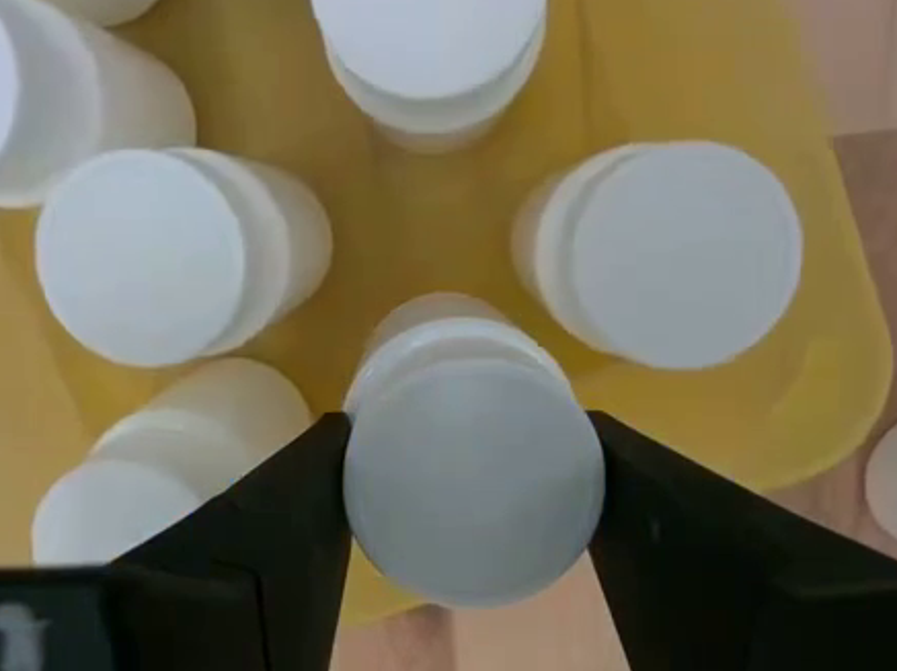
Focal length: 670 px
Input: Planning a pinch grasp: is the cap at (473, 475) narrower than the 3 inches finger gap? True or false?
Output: True
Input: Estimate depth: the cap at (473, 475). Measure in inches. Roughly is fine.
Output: Approximately 4 inches
